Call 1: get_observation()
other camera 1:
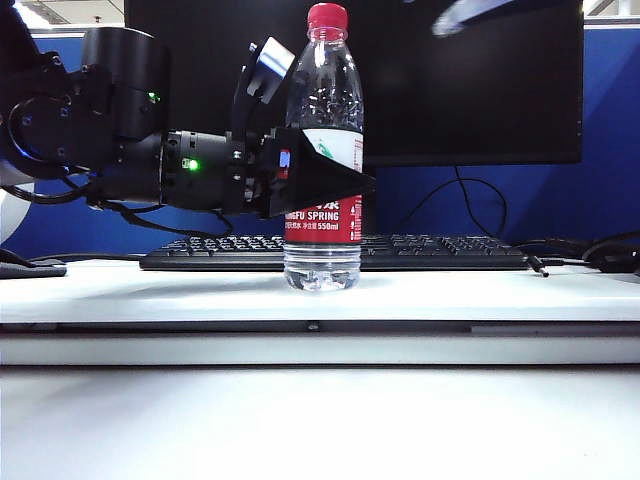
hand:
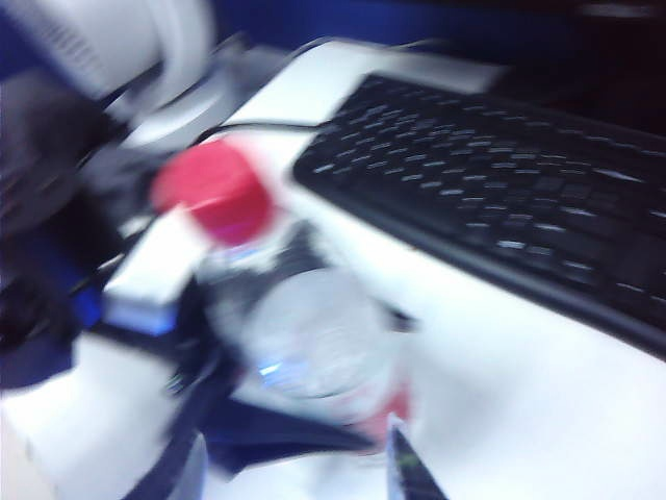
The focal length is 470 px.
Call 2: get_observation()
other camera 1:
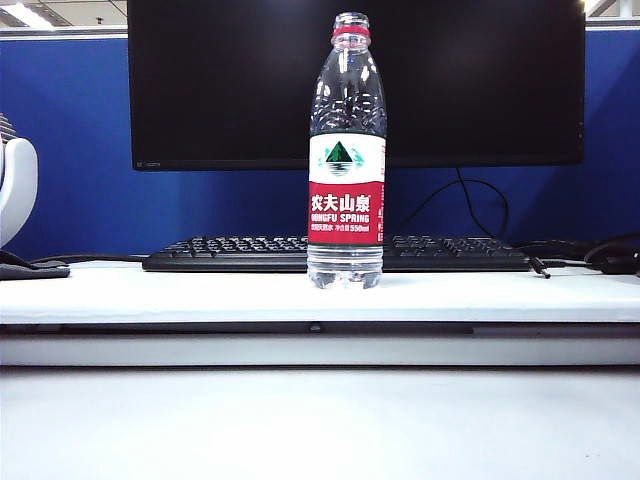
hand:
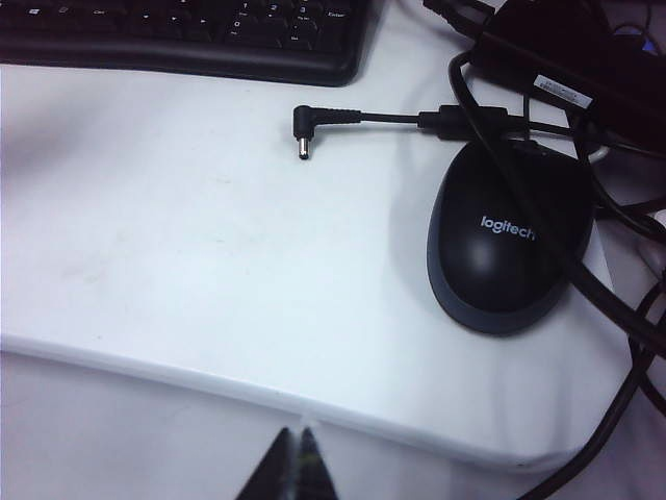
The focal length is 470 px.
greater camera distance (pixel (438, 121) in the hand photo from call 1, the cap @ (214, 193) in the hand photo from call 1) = pixel (438, 121) in the hand photo from call 1
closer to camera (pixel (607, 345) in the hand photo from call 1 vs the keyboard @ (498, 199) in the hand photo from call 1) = pixel (607, 345) in the hand photo from call 1
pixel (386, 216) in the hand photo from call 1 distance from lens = 15.5 inches
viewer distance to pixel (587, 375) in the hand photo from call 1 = 11.7 inches
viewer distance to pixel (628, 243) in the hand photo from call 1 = 12.1 inches
